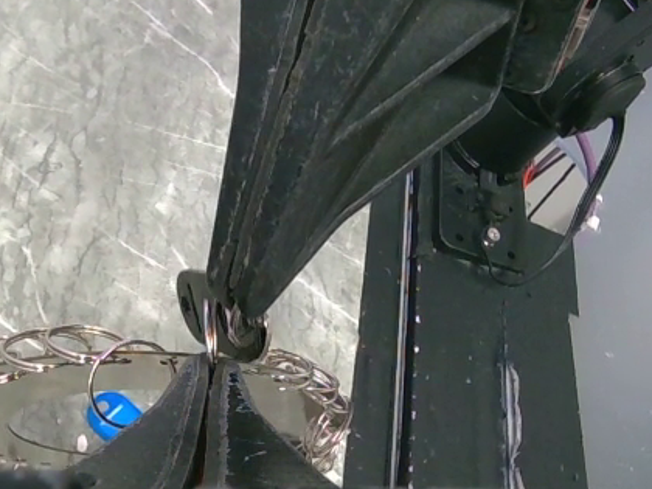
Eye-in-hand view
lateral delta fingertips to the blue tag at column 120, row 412 Just about 5.3 centimetres to the left.
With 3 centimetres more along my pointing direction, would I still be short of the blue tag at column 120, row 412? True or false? true
